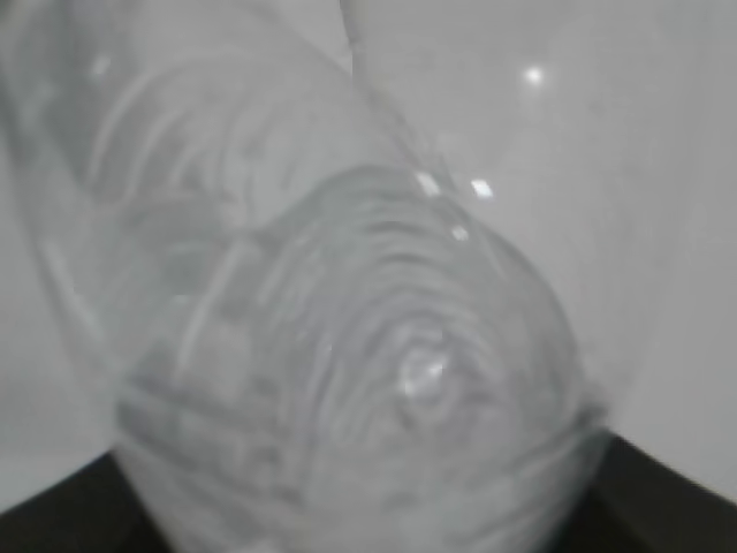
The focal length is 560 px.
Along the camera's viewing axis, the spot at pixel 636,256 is 36 centimetres out.
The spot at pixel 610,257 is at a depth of 35 centimetres.
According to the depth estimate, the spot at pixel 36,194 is 30 centimetres from the camera.
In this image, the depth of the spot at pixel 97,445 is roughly 28 centimetres.
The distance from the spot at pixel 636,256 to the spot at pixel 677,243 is 3 centimetres.
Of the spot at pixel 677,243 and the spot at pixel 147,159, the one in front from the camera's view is the spot at pixel 147,159.
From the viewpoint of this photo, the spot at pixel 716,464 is 34 centimetres away.
